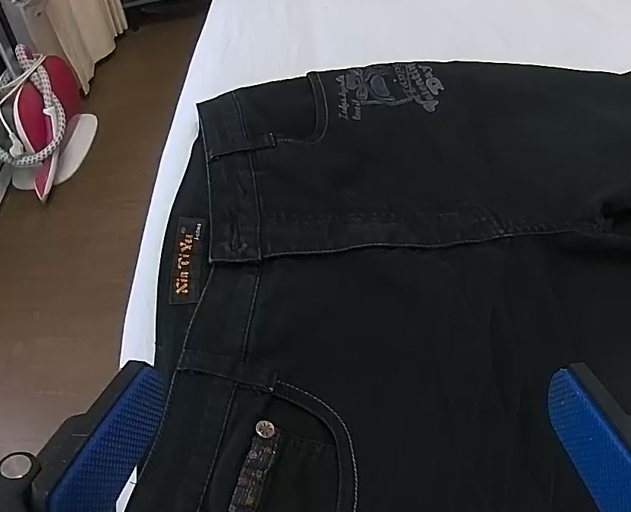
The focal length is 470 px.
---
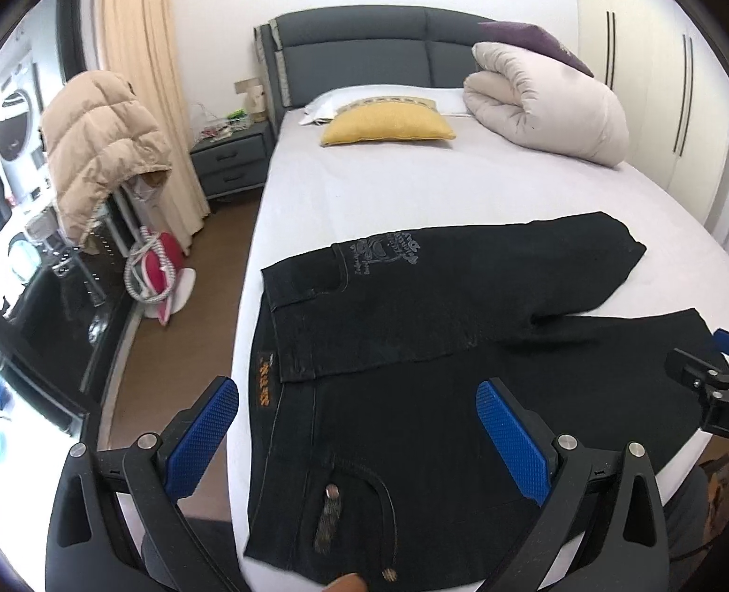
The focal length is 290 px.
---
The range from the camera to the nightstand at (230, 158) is 144.8cm.
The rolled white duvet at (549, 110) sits 67.1cm from the camera.
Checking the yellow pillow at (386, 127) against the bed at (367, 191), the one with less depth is the bed.
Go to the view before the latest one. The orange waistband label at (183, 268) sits 32.5cm from the camera.
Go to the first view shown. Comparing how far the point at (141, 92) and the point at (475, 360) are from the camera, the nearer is the point at (475, 360).
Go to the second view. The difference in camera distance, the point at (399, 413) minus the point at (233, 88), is -115.2cm.
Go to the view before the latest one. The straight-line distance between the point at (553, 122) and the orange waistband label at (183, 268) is 34.0cm.
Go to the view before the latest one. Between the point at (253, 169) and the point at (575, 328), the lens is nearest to the point at (575, 328).
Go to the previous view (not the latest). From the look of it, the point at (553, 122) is 37.6cm from the camera.
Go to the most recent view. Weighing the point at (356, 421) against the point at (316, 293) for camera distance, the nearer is the point at (356, 421).
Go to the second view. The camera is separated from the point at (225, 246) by 142.8cm.
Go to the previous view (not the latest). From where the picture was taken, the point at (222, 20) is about 56.7cm away.
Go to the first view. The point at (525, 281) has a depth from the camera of 29.7cm.
